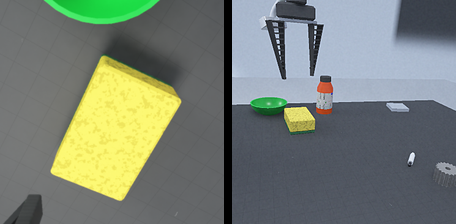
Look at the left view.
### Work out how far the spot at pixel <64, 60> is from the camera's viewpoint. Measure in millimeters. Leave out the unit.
213

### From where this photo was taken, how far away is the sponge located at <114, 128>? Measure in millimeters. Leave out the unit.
196

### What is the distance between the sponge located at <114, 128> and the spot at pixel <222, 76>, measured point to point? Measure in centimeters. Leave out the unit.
8.7

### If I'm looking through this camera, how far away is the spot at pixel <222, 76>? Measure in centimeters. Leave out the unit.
21.8

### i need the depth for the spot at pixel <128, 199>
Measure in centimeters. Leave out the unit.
25.7

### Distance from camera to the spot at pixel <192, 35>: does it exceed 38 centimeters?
No.

